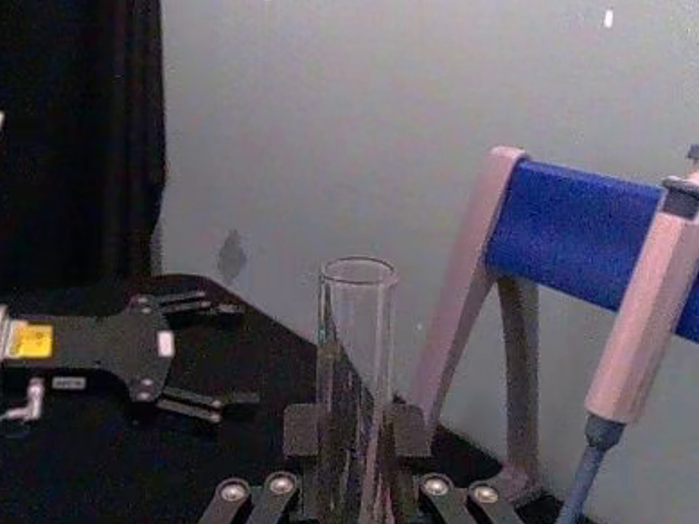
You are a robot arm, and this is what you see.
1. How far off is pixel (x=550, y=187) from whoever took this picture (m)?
It's about 0.42 metres away.
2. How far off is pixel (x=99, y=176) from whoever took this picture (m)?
It's about 1.03 metres away.
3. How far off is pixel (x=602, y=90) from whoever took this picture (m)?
It's about 0.50 metres away.
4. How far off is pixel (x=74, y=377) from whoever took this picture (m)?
It's about 0.42 metres away.
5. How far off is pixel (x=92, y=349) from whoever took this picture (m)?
It's about 0.43 metres away.
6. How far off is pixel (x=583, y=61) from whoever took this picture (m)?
It's about 0.51 metres away.
